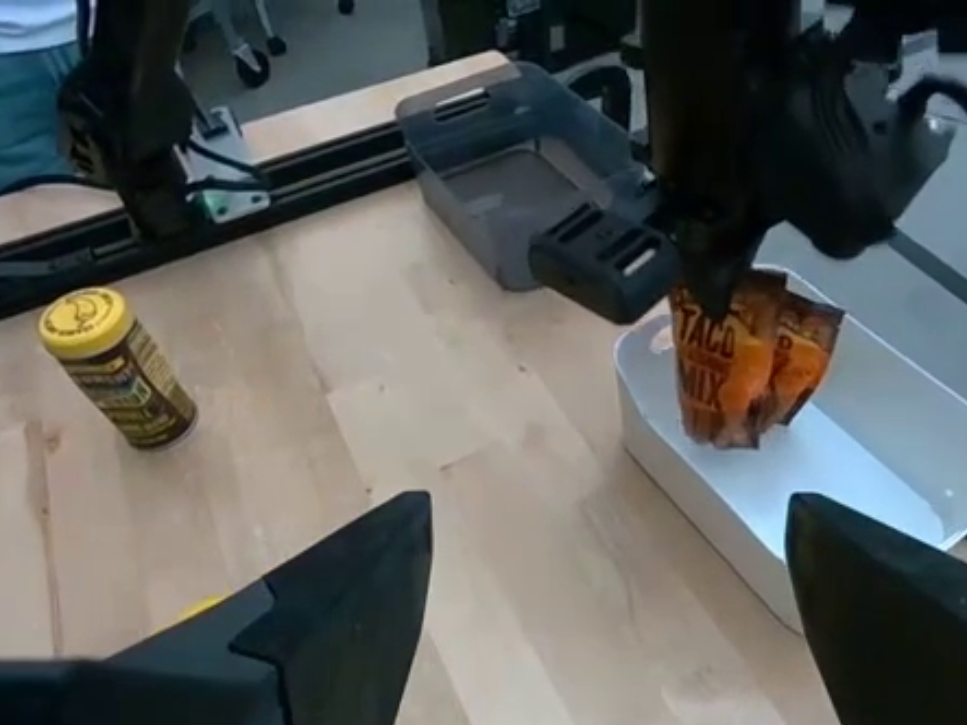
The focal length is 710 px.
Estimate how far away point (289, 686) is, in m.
0.060
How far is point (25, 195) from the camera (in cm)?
67.7
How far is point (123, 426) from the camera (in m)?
0.460
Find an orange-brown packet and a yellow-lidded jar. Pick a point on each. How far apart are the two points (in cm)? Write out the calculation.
Orange-brown packet: at (725, 348), depth ≈ 37.1 cm
Yellow-lidded jar: at (94, 337), depth ≈ 40.2 cm
Offset across the image ≈ 35.3 cm
Depth offset = 40.2 − 37.1 = 3.1 cm
Total distance = √(offset across the image² + depth offset²) = √(35.3² + 3.1²) = 35.4 cm
